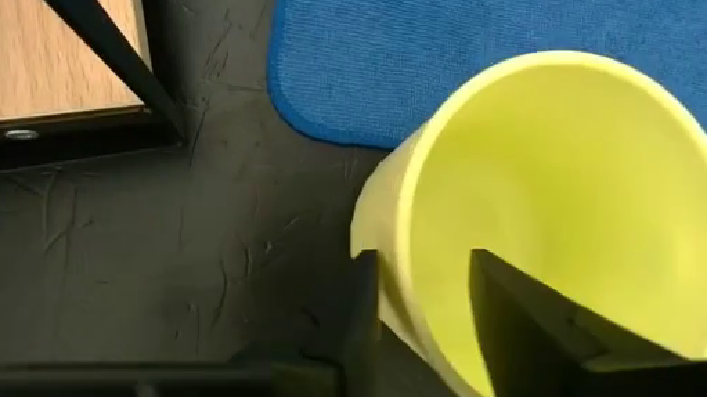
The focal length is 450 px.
lens-to-spot at pixel 72,349 distance	0.156 m
depth reading for the spot at pixel 704,345	0.094 m
estimated depth of the spot at pixel 291,386	0.040 m
